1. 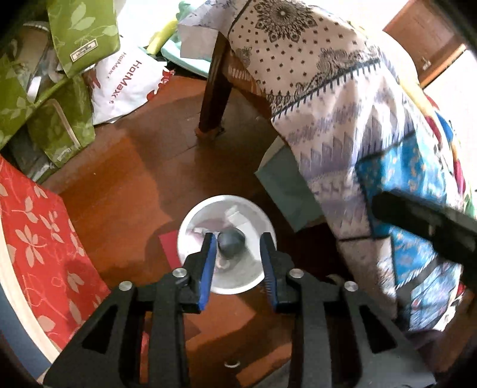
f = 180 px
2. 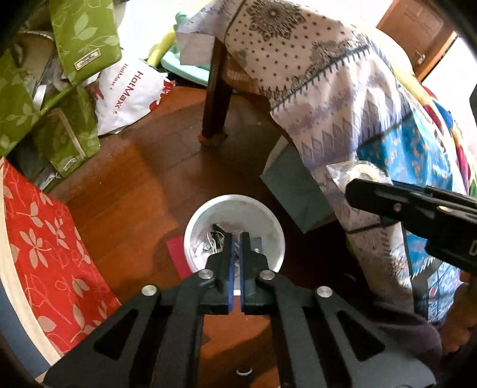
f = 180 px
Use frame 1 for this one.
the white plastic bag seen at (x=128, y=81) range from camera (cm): 43
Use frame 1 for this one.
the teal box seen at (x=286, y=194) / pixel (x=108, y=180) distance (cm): 55
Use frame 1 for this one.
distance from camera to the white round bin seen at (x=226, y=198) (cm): 34
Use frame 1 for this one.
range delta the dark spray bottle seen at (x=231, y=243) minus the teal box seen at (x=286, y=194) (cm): -8
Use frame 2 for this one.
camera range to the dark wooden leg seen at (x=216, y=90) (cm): 41
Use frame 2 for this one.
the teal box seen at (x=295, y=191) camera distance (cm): 53
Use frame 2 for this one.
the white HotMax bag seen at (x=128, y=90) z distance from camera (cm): 46
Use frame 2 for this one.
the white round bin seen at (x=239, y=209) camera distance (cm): 37
